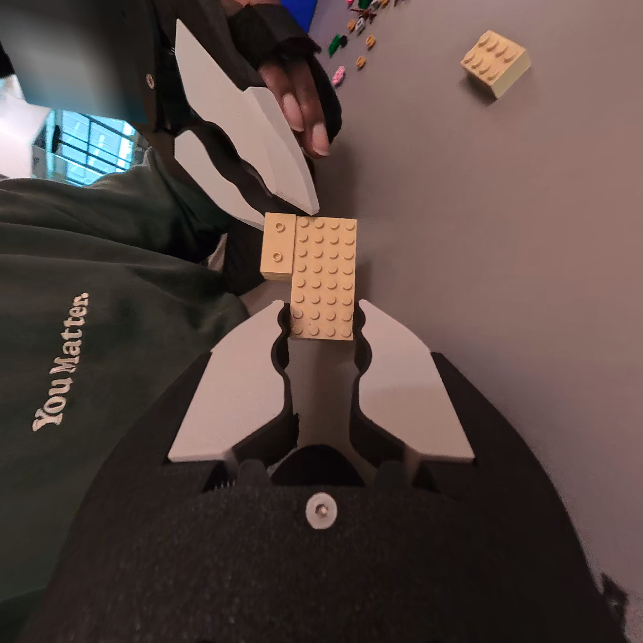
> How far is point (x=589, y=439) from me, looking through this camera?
about 89mm
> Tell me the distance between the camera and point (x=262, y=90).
about 116mm
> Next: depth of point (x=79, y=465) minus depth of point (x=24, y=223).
about -82mm
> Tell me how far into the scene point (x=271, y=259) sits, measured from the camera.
about 138mm
